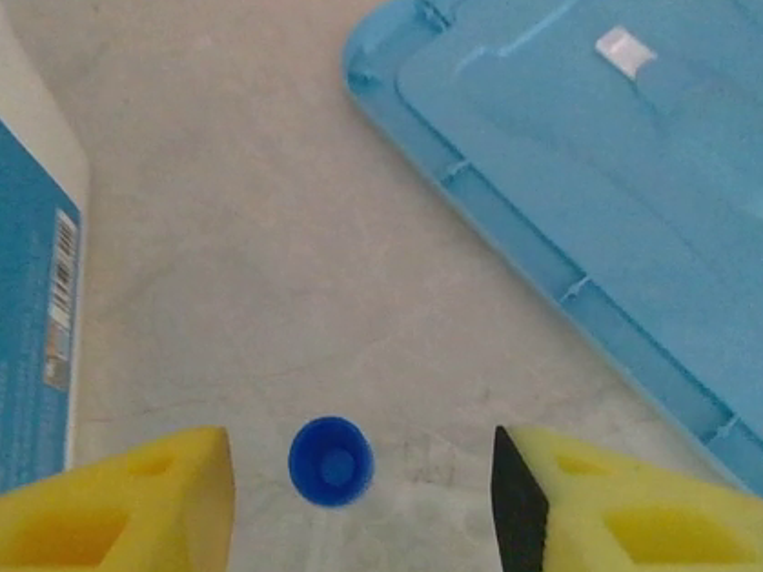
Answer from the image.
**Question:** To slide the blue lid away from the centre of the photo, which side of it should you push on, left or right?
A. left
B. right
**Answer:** A.

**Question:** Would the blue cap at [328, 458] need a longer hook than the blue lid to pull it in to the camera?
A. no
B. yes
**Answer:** A.

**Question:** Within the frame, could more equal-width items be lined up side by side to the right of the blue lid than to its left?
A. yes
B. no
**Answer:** B.

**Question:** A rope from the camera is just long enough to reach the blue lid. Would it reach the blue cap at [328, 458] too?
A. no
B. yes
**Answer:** B.

